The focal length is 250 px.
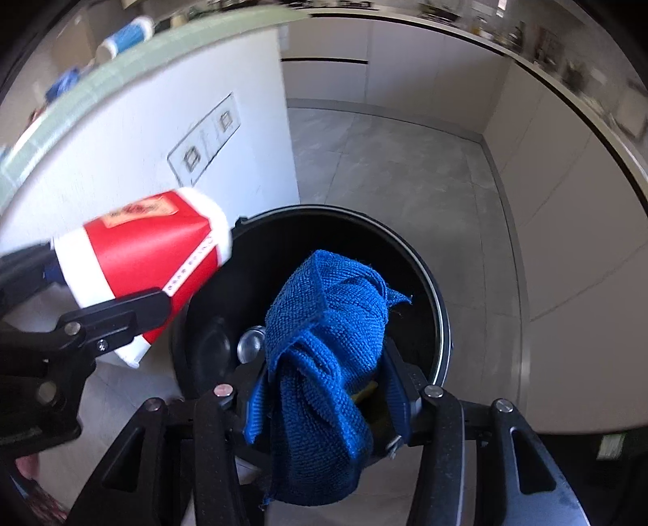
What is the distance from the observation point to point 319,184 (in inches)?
45.52

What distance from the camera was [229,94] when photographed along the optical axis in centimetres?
31.5

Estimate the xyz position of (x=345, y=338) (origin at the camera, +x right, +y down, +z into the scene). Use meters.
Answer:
(0.007, 0.022, 0.090)

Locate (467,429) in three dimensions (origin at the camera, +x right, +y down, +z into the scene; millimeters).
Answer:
(47, 50, 63)

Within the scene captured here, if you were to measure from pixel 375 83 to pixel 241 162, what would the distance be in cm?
138.1

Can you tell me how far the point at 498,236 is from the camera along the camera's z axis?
3.373ft

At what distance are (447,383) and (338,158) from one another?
119.5cm

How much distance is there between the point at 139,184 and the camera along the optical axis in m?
0.218

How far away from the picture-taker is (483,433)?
0.060 metres

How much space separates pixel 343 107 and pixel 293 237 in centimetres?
167.6

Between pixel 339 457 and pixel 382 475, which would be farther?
pixel 382 475

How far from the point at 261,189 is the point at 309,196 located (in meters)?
0.588

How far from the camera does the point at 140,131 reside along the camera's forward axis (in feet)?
0.613

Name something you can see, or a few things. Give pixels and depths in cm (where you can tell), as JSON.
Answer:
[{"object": "green-topped white kitchen island", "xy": [122, 134]}, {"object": "round black trash bin", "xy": [440, 324], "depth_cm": 18.3}]

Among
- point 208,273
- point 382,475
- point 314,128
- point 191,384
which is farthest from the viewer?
point 314,128

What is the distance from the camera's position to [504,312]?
867 mm

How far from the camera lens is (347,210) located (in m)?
0.232

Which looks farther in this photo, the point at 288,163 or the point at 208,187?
the point at 288,163
